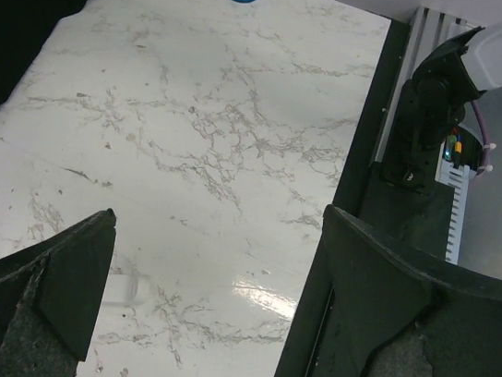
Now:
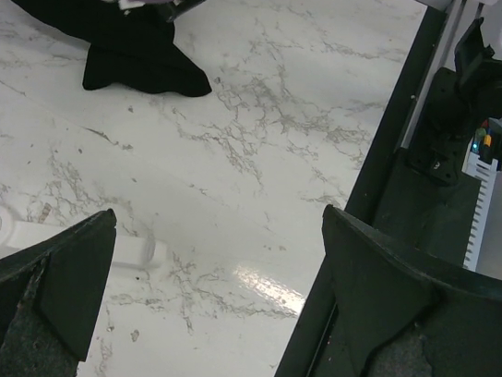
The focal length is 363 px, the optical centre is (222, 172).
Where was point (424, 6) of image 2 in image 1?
[387, 20]
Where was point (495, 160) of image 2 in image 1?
[466, 166]
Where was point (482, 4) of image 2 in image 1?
[443, 14]
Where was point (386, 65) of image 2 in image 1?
[355, 81]
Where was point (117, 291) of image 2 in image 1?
[104, 330]
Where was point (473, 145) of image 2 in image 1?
[445, 153]
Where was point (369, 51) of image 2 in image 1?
[338, 68]
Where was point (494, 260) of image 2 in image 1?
[472, 265]
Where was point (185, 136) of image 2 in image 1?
[163, 168]
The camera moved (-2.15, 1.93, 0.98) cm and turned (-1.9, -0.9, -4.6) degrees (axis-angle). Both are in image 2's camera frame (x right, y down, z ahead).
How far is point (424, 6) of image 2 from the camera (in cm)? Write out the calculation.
Same point in image 1: (387, 20)
Lens distortion: small
Without the rotation = (387, 20) rotated by (1.9, 0.9, 4.6) degrees = (409, 19)
Disparity in x = 409 - 424 = -15 px
Pixels from centre = 409 - 222 = 187 px
Depth = (focal length * move right - pixels from centre * move ahead) / disparity = (363 * (-2.15) - 187 * 0.98) / (-15) = (-780.45 - 183.26) / (-15) = -963.71 / (-15) = 64.2 cm
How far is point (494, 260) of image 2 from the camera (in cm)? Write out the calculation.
Same point in image 1: (472, 265)
Lens distortion: small
Without the rotation = (472, 265) rotated by (1.9, 0.9, 4.6) degrees = (470, 273)
Disparity in x = 470 - 494 = -24 px
Pixels from centre = 470 - 222 = 248 px
Depth = (focal length * move right - pixels from centre * move ahead) / disparity = (363 * (-2.15) - 248 * 0.98) / (-24) = (-780.45 - 243.04) / (-24) = -1023.49 / (-24) = 42.6 cm
